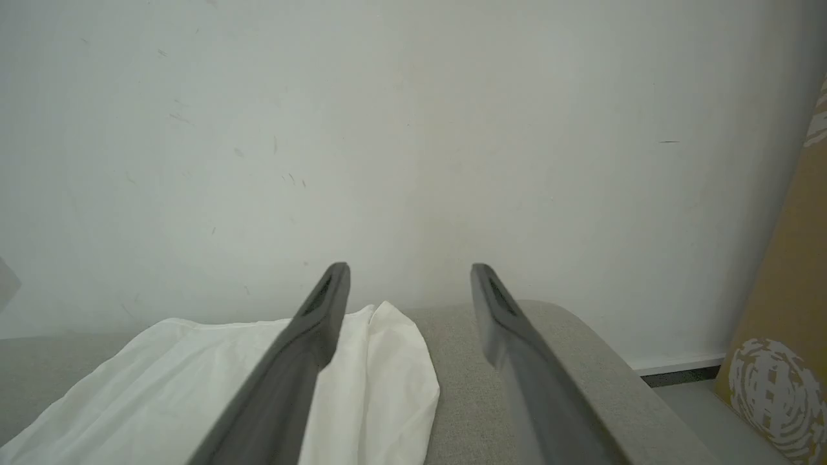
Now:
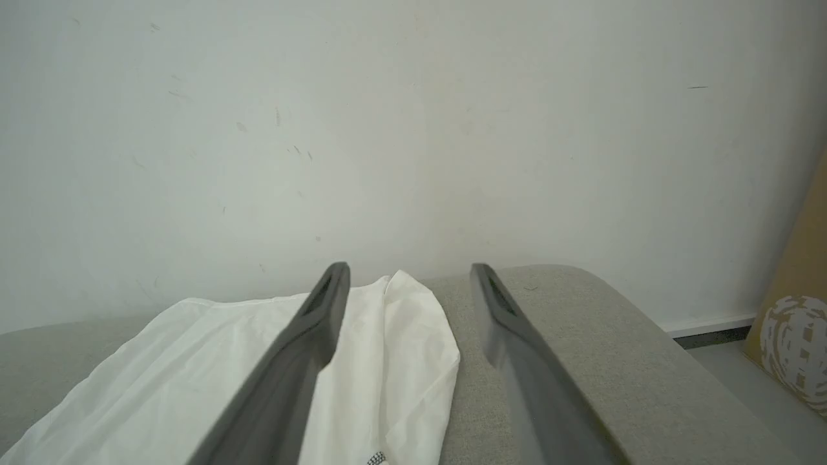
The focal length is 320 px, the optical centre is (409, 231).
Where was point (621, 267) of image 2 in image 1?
[597, 304]
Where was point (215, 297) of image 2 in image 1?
[196, 317]
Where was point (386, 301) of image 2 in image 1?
[370, 331]
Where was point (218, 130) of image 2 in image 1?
[216, 153]
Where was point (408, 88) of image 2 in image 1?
[402, 127]
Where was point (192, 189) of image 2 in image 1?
[184, 208]
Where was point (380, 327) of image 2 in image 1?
[363, 358]
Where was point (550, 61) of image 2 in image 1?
[534, 111]
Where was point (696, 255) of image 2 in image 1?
[667, 296]
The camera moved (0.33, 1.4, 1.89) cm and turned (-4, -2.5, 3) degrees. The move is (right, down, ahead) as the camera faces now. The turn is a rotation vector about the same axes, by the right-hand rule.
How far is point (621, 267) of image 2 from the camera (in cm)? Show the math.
Match in image 1: (597, 304)
Lens distortion: small
With the camera's turn undone = (597, 304) rotated by (4, 2.5, -3) degrees = (617, 272)
Shift in y = 272 − 267 = 5 px, too small to triangulate
Depth by eye ≈ 63.3 cm
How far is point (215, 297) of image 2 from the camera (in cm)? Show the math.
Match in image 1: (196, 317)
Lens distortion: small
With the camera's turn undone = (196, 317) rotated by (4, 2.5, -3) degrees = (223, 302)
Shift in x = 223 − 215 = 8 px, too small to triangulate
Depth by eye ≈ 64.9 cm
